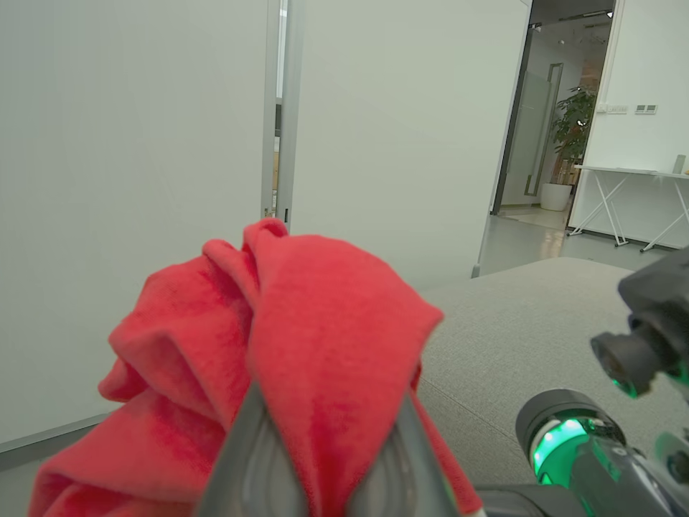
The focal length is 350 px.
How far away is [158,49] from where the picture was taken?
580mm

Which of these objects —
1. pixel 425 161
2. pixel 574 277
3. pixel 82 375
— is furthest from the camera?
pixel 425 161

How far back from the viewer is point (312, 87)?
803 mm

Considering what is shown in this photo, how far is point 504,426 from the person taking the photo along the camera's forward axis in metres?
0.46

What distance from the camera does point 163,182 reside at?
25.60 inches

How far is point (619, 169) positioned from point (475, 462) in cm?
368.8

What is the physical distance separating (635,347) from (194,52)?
2.490ft

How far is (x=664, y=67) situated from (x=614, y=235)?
1.43 metres

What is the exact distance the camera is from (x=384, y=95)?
94.7 centimetres

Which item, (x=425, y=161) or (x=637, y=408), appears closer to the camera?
(x=637, y=408)

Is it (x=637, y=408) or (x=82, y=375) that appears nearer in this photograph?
(x=637, y=408)

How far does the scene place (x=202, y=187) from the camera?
0.70 metres

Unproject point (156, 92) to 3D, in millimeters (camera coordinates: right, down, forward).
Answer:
(-344, -304, 598)

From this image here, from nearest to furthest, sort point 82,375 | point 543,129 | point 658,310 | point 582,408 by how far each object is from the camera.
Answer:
point 658,310, point 582,408, point 82,375, point 543,129

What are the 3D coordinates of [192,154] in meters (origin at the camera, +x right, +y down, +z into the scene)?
(-0.305, -0.210, 0.673)

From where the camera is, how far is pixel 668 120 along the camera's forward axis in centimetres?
286.1

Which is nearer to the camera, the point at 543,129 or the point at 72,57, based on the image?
the point at 72,57

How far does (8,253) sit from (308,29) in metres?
0.74

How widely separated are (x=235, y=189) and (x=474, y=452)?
2.106 ft

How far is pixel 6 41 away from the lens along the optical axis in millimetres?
442

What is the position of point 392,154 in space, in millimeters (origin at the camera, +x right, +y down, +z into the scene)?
(142, -308, 1032)

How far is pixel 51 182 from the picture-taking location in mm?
533

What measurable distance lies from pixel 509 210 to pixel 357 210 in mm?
4086
